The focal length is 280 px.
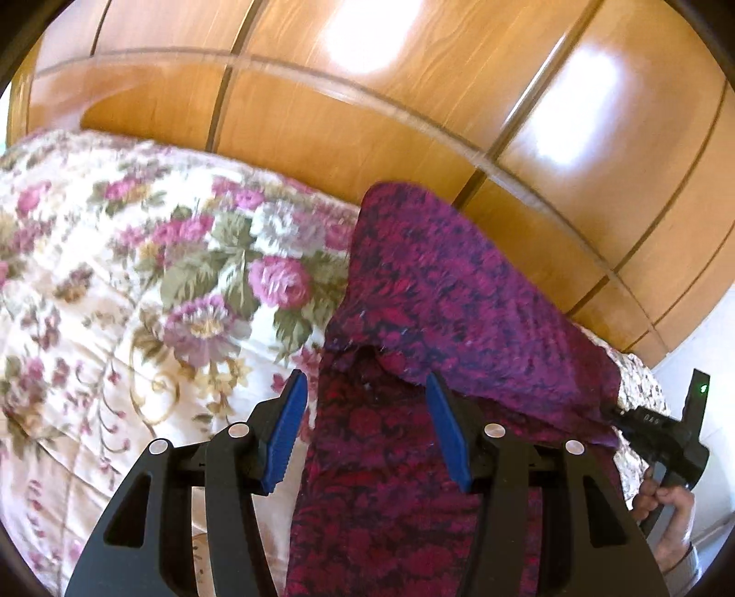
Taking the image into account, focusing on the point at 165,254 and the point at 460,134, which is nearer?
the point at 165,254

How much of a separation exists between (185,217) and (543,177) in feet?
1.507

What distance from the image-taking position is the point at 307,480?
0.431 ft

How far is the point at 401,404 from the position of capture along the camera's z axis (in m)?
0.178

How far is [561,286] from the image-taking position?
0.476 meters

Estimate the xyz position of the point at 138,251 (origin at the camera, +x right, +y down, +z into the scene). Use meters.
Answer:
(-0.188, -0.046, 0.173)

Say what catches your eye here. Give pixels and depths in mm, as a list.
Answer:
- floral bedspread (137, 285): 159 mm
- glossy wooden headboard (413, 115): 306 mm

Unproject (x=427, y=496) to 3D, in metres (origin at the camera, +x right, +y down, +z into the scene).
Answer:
(0.036, 0.115, 0.143)

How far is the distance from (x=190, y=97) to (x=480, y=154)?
1.443ft

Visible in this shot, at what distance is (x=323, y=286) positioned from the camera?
0.234 m

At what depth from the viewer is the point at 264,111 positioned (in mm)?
309

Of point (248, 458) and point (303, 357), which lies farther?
point (303, 357)

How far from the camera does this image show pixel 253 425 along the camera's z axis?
7.8 cm

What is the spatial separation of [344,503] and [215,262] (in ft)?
0.632

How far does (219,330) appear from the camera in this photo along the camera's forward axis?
6.86 inches

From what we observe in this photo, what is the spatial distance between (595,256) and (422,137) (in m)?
0.394

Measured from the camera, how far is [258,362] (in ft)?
0.575

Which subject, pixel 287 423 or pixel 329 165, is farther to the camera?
pixel 329 165
